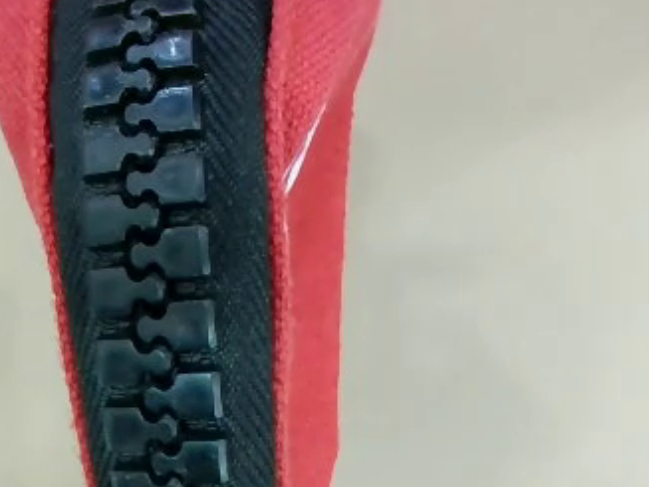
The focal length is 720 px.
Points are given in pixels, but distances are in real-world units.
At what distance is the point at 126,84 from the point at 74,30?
0.038 feet

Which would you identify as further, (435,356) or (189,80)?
(435,356)

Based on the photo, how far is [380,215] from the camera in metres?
0.375

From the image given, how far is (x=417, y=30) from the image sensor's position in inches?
14.27

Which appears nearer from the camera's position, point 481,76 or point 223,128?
point 223,128

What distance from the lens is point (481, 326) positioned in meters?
0.391

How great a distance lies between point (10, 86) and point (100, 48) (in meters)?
0.016

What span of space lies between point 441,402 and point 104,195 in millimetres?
353

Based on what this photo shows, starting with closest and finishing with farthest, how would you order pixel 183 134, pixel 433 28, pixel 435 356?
pixel 183 134
pixel 433 28
pixel 435 356

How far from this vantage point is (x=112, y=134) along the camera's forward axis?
6.7 centimetres

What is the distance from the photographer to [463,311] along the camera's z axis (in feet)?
1.276

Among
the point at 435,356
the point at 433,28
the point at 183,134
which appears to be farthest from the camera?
the point at 435,356

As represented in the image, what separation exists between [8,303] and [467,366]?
0.254 m

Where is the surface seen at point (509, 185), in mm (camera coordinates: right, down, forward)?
(99, -32, 380)

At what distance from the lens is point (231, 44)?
7.2 cm

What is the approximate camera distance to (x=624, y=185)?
388 mm

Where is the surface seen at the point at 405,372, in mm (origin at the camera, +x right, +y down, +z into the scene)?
(45, 69, 390)

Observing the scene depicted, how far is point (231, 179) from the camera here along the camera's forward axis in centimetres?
6.9

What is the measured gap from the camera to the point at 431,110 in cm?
36.9

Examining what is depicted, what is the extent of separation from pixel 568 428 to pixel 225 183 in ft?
1.284

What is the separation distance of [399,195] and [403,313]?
0.062 meters

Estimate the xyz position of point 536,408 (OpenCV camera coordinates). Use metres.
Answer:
(0.126, 0.092, 0.404)
